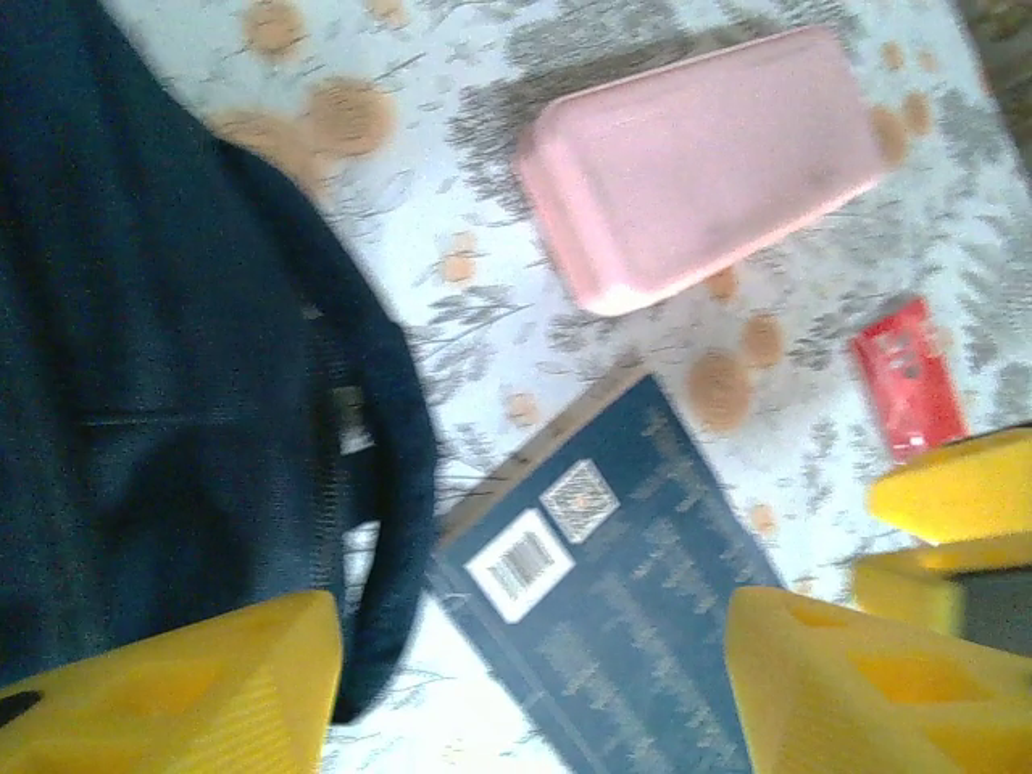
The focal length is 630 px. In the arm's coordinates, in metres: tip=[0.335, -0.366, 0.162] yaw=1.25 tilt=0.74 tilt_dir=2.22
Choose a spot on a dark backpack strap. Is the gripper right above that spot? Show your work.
Dark backpack strap: at (387, 484)
Spot straight below the gripper: (396, 561)
Error right in the picture ~ -0.001 m
Error up in the picture ~ 0.020 m
Picture right, in the arm's axes = (cos(yaw), sin(yaw)) = (cos(1.25), sin(1.25)) = (0.315, 0.949)
Picture up, in the arm's axes = (-sin(yaw), cos(yaw)) = (-0.949, 0.315)
Move = error right * picture right + error up * picture up = -0.001 * (0.315, 0.949) + 0.020 * (-0.949, 0.315) = (-0.019, 0.005) m
Goal = tip + move = (0.335, -0.366) + (-0.019, 0.005) = (0.316, -0.361) m
Distance to move = sqrt((-0.019)**2 + 0.005**2) = 0.01965 m
Lined up (within 0.02 m)? 0.01965 < 0.02, so yes
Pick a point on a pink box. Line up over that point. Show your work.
Pink box: at (694, 162)
Spot straight below the gripper: (396, 561)
Error right in the picture ~ 0.135 m
Error up in the picture ~ 0.153 m
Picture right, in the arm's axes = (cos(yaw), sin(yaw)) = (cos(1.25), sin(1.25)) = (0.315, 0.949)
Picture up, in the arm's axes = (-sin(yaw), cos(yaw)) = (-0.949, 0.315)
Move = error right * picture right + error up * picture up = 0.135 * (0.315, 0.949) + 0.153 * (-0.949, 0.315) = (-0.103, 0.176) m
Goal = tip + move = (0.335, -0.366) + (-0.103, 0.176) = (0.232, -0.190) m
Distance to move = sqrt((-0.103)**2 + 0.176**2) = 0.204 m
Lined up already (within 0.02 m)? 0.204 >= 0.02, so no
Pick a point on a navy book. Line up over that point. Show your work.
Navy book: at (645, 629)
Spot straight below the gripper: (396, 561)
Error right in the picture ~ 0.122 m
Error up in the picture ~ -0.043 m
Picture right, in the arm's axes = (cos(yaw), sin(yaw)) = (cos(1.25), sin(1.25)) = (0.315, 0.949)
Picture up, in the arm's axes = (-sin(yaw), cos(yaw)) = (-0.949, 0.315)
Move = error right * picture right + error up * picture up = 0.122 * (0.315, 0.949) + (-0.043) * (-0.949, 0.315) = (0.079, 0.102) m
Goal = tip + move = (0.335, -0.366) + (0.079, 0.102) = (0.414, -0.264) m
Distance to move = sqrt(0.079**2 + 0.102**2) = 0.129 m
Lined up already (within 0.02 m)? 0.129 >= 0.02, so no
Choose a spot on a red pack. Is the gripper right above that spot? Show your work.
Red pack: at (911, 379)
Spot straight below the gripper: (396, 561)
Error right in the picture ~ 0.319 m
Error up in the picture ~ 0.073 m
Picture right, in the arm's axes = (cos(yaw), sin(yaw)) = (cos(1.25), sin(1.25)) = (0.315, 0.949)
Picture up, in the arm's axes = (-sin(yaw), cos(yaw)) = (-0.949, 0.315)
Move = error right * picture right + error up * picture up = 0.319 * (0.315, 0.949) + 0.073 * (-0.949, 0.315) = (0.031, 0.326) m
Goal = tip + move = (0.335, -0.366) + (0.031, 0.326) = (0.366, -0.040) m
Distance to move = sqrt(0.031**2 + 0.326**2) = 0.327 m
Lined up (within 0.02 m)? 0.327 >= 0.02, so no
